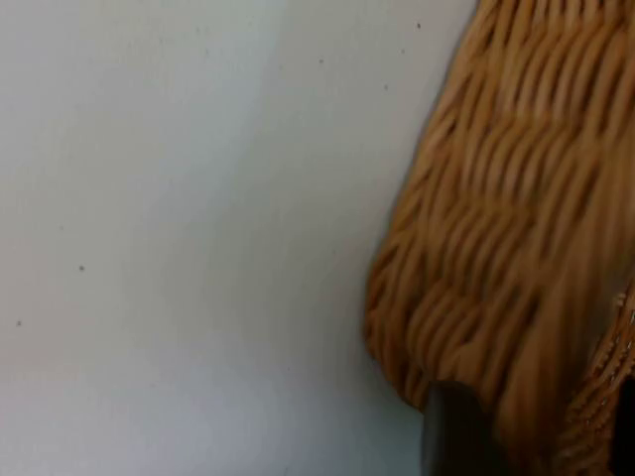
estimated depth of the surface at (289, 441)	6.2in.
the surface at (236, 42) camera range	4.8in.
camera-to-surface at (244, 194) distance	5.1in.
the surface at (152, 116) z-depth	4.4in.
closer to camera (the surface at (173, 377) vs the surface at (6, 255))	The surface at (6, 255).
